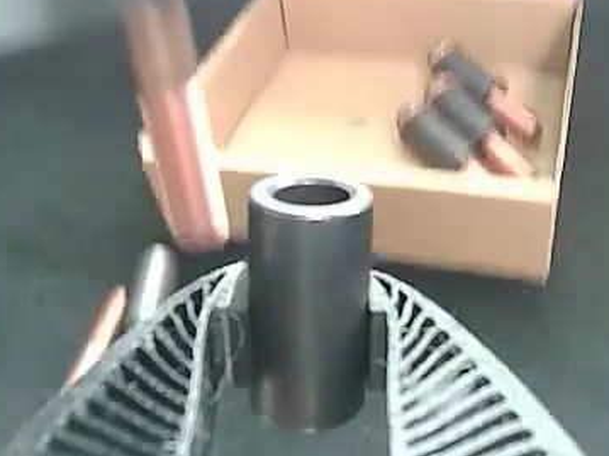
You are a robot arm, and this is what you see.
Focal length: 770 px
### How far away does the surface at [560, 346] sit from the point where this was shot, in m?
0.264 m

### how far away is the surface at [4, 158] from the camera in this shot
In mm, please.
373 mm

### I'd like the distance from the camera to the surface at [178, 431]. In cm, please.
9.8 cm

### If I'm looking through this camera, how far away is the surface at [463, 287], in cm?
28.9 cm

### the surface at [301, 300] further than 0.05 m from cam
yes

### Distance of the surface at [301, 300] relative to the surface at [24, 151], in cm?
29.7 cm

